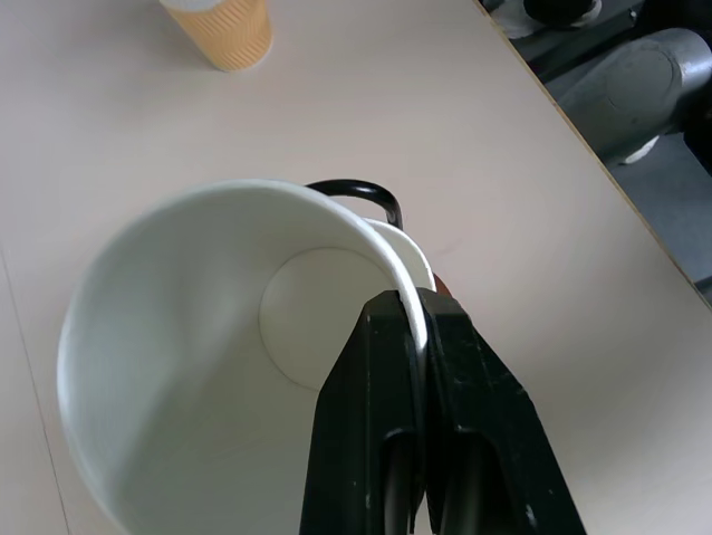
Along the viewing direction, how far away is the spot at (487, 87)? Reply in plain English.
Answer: The estimated depth of the spot at (487, 87) from the camera is 29.6 cm.
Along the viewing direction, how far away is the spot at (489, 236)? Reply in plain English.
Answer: The estimated depth of the spot at (489, 236) from the camera is 27.3 cm.
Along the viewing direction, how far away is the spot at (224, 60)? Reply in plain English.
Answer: The estimated depth of the spot at (224, 60) from the camera is 31.7 cm.
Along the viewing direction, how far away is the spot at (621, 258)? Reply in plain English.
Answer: The estimated depth of the spot at (621, 258) from the camera is 26.0 cm.
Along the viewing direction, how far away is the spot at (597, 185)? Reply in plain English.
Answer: The estimated depth of the spot at (597, 185) from the camera is 27.1 cm.
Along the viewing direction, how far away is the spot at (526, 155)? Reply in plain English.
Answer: The estimated depth of the spot at (526, 155) from the camera is 28.1 cm.
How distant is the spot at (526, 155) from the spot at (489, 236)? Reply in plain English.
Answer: A string stretched from the spot at (489, 236) to the spot at (526, 155) would measure 6.0 cm.
